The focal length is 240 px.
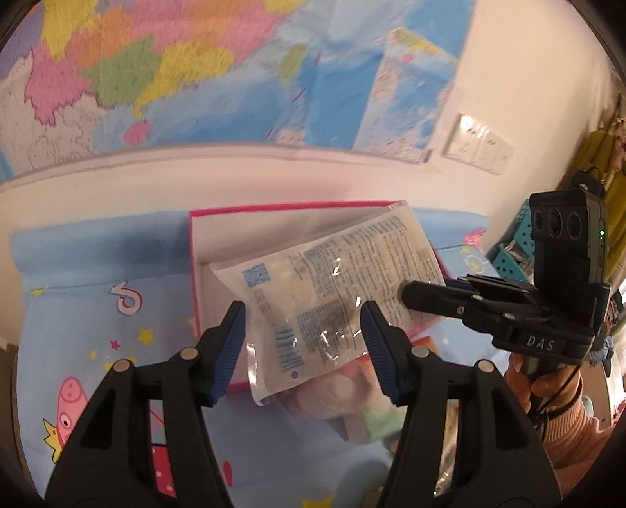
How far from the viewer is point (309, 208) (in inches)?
11.12

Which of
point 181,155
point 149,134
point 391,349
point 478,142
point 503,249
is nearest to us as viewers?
point 391,349

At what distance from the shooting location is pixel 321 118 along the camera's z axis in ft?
0.840

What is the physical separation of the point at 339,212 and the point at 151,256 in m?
0.265

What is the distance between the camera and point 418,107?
267mm

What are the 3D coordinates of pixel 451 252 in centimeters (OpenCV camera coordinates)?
(31.9, 1.2, 45.4)

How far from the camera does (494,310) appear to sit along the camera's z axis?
10.7 cm

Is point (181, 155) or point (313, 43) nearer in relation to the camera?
point (313, 43)

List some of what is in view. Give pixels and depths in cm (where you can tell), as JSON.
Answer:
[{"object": "light blue cartoon-print sheet", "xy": [98, 281], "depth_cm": 24.8}, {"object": "clear printed packet", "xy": [332, 297]}]

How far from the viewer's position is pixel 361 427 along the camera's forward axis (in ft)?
0.574

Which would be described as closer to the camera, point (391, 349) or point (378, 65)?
point (391, 349)

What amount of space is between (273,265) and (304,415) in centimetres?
14.8

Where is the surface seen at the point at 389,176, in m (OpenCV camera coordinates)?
(0.134, -0.112, 0.353)

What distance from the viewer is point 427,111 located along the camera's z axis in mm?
275

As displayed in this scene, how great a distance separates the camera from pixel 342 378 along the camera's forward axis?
0.474 feet

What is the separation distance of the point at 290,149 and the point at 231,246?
140 millimetres

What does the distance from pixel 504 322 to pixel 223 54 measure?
1.009 ft

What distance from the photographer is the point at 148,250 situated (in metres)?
0.282
